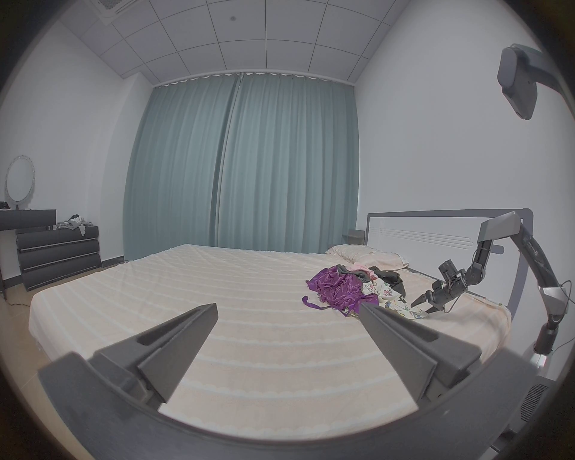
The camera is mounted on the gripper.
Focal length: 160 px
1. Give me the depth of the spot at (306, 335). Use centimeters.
Looks like 39 centimeters.
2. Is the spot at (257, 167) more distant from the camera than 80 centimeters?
yes
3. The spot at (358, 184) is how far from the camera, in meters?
The spot at (358, 184) sits about 1.88 meters away.
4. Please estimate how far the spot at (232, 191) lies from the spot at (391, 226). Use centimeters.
Somewhere around 170 centimeters.
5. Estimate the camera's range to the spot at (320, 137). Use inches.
I'd say 70 inches.
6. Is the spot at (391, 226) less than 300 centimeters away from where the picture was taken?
yes
